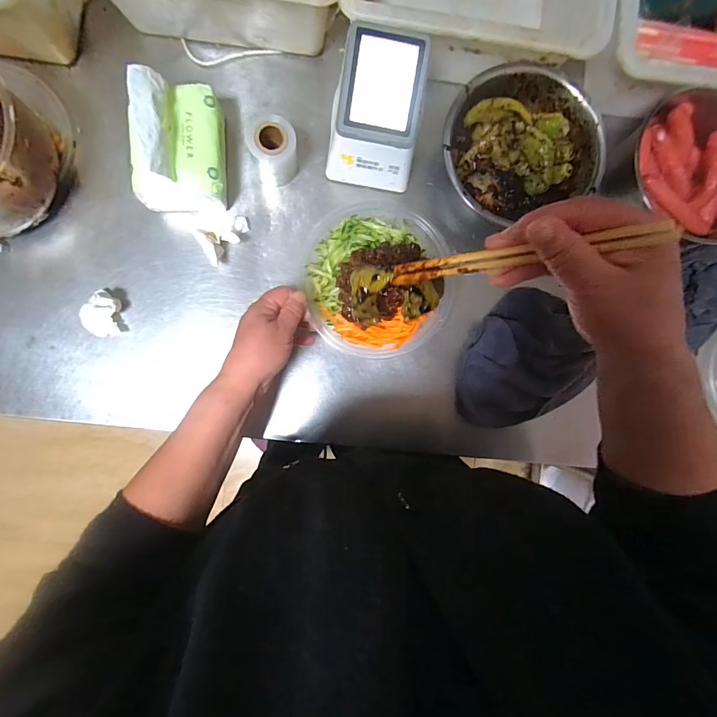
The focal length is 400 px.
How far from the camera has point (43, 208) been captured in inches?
17.35

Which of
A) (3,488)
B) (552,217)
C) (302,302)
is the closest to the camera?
(552,217)

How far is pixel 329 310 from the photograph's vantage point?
436 mm

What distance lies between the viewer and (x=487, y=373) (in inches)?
18.99

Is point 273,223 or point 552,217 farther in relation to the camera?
point 273,223

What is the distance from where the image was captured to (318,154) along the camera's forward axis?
49.0 centimetres

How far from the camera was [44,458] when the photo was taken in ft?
3.69

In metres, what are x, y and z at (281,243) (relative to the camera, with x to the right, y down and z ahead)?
(-0.094, -0.142, 0.487)

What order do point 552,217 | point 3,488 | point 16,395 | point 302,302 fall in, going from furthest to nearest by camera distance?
1. point 3,488
2. point 16,395
3. point 302,302
4. point 552,217

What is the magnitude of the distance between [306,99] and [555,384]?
46.2 centimetres

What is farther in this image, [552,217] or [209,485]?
[209,485]

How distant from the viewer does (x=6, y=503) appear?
1099mm

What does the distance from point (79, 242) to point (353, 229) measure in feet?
1.06

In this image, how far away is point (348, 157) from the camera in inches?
17.55

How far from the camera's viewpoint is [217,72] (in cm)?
47.6

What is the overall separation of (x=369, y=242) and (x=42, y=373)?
40.7 centimetres

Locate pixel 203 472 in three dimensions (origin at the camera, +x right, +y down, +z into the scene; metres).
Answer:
(-0.130, 0.096, 0.333)

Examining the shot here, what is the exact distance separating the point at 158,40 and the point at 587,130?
51.2 centimetres

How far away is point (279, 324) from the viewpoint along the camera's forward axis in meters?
0.37

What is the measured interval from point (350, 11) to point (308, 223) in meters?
0.21

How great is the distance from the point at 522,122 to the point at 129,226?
0.48m

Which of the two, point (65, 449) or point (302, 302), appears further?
point (65, 449)

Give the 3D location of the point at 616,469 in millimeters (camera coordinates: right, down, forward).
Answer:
(201, 87, 309)
